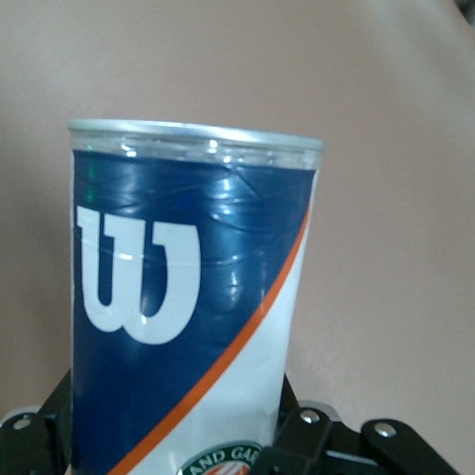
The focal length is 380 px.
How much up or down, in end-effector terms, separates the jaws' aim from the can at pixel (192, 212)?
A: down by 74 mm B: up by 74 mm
B
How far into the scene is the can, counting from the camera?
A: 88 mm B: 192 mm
A
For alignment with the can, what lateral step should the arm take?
Right by 8 mm
